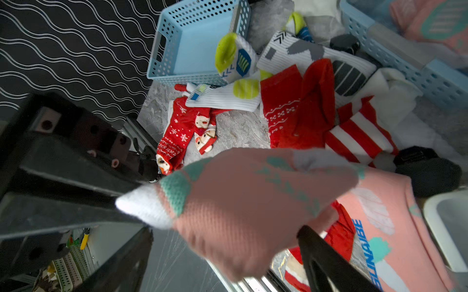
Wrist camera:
<question>Would the gripper have to move left or right to meet the pink lettered sock @ column 379, row 227?</question>
<answer>right</answer>
<question>Along the tool's pointing axis, how far past the tip is the pink lettered sock @ column 379, row 227, in inches? Leave out the unit.</question>
<answer>3.2</answer>
